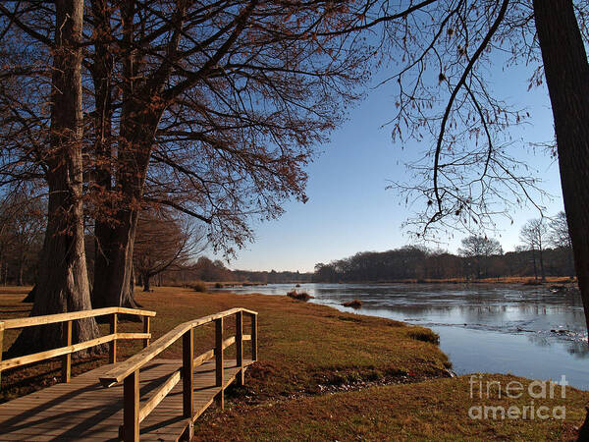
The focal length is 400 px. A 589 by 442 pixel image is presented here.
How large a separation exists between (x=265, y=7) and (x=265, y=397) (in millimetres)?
7172

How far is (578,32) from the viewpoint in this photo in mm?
3434

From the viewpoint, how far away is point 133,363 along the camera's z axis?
2.92m

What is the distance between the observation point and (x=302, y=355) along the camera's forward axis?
8.60 metres

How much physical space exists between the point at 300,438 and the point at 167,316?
11.2 m

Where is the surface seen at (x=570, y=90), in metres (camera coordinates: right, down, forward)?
(2.34, -1.10, 3.36)

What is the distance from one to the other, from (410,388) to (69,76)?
8.48 metres

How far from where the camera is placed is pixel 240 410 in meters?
5.43

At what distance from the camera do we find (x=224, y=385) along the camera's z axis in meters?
5.43

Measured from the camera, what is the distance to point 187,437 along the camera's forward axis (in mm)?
3965

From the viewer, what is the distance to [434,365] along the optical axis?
9.09 m

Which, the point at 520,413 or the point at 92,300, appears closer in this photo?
the point at 520,413

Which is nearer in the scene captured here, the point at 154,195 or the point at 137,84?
the point at 137,84

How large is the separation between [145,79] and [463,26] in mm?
7314

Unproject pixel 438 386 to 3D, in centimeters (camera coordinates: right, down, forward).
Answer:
(251, 288, 691)

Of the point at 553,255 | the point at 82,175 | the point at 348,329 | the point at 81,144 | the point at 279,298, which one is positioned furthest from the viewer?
the point at 553,255

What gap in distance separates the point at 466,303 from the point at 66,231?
2806 centimetres

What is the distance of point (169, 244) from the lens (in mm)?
30062

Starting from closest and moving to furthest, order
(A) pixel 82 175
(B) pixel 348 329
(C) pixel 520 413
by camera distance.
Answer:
(C) pixel 520 413
(A) pixel 82 175
(B) pixel 348 329

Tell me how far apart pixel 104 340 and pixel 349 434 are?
370 centimetres

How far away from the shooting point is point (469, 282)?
71.6 metres

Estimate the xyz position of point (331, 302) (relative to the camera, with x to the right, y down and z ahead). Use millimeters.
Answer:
(3344, 7356, 36031)
